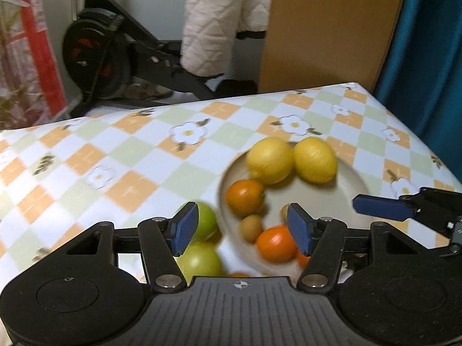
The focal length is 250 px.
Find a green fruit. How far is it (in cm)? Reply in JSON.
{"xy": [200, 259], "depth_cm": 20.9}
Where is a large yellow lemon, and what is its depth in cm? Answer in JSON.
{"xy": [270, 159], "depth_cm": 29.3}
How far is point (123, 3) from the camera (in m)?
1.074
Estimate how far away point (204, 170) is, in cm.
34.0
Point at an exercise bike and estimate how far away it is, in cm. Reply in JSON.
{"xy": [108, 48], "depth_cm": 96.0}
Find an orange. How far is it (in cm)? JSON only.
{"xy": [276, 244], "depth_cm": 23.2}
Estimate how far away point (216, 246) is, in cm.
26.1
